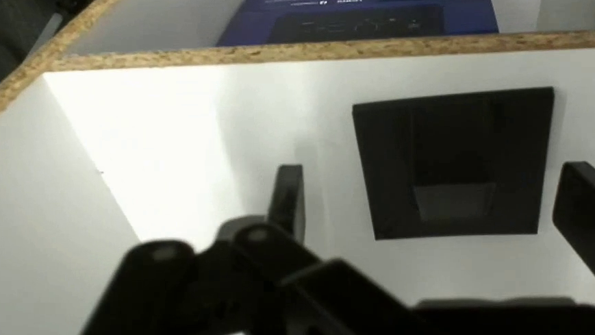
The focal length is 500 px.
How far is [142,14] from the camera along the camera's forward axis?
0.960 feet

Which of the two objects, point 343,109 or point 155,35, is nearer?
point 343,109

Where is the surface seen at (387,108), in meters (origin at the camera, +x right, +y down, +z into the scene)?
(0.035, -0.023, 0.191)

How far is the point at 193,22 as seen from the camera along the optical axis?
0.347 metres

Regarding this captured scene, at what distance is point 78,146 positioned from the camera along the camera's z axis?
0.239 metres

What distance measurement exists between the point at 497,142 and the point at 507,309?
0.362 feet

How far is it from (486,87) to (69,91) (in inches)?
6.76

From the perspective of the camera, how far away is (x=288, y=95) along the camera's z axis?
202 mm

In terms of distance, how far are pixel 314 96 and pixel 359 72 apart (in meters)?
0.021

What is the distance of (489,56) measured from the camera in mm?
174

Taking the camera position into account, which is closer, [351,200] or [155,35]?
[351,200]

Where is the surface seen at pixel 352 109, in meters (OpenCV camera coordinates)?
(0.022, -0.023, 0.198)

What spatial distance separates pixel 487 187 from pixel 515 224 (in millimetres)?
26

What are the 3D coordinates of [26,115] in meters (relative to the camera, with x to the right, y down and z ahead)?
(-0.107, -0.021, 0.215)

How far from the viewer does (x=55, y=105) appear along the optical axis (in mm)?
229

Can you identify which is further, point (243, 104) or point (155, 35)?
point (155, 35)

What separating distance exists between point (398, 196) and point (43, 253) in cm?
15.1

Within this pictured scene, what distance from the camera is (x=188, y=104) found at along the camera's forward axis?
0.705ft

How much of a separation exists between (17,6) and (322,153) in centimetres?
145.9

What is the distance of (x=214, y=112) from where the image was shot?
21.4 cm
